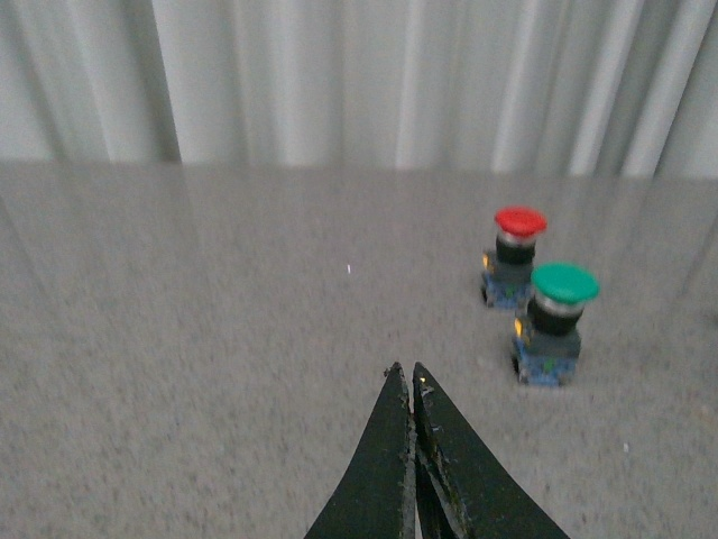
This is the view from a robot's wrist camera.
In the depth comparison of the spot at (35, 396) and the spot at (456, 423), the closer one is the spot at (456, 423).
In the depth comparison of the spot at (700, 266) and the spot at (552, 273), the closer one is the spot at (552, 273).
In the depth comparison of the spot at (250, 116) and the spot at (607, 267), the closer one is the spot at (607, 267).
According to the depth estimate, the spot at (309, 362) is 30.0 cm from the camera.
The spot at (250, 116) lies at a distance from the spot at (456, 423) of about 64.5 cm.
